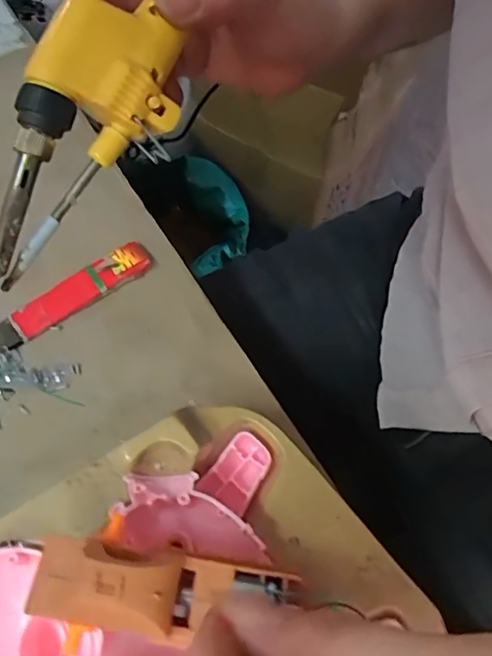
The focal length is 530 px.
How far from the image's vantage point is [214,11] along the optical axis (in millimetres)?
183

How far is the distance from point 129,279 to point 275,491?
0.501 feet

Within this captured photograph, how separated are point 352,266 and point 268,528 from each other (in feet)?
0.827

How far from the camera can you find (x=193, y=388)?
294 mm

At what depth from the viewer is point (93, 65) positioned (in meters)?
0.177

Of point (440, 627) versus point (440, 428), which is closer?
point (440, 627)

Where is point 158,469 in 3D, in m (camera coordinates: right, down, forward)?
(-0.037, 0.060, 0.233)

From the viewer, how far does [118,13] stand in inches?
6.97

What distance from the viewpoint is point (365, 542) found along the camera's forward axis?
0.232 metres

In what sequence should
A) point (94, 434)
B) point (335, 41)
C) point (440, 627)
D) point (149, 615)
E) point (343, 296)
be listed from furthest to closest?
point (343, 296) → point (94, 434) → point (335, 41) → point (440, 627) → point (149, 615)

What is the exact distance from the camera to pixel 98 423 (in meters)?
0.287

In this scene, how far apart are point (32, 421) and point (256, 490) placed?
12.7cm

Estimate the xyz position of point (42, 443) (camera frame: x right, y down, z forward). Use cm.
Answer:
(-10.5, 5.9, 28.2)

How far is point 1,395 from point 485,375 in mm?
247

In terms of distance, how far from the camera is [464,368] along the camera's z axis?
255mm

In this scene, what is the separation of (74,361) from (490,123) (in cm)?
23.8

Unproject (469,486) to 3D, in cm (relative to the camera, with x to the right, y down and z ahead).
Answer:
(12.5, 8.8, 29.9)

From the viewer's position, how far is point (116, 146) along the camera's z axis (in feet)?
0.636

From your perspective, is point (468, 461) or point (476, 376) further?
point (468, 461)

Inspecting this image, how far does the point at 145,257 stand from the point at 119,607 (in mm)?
202

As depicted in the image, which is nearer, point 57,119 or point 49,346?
point 57,119

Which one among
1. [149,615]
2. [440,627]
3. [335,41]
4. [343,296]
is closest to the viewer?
[149,615]

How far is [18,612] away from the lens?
0.221m
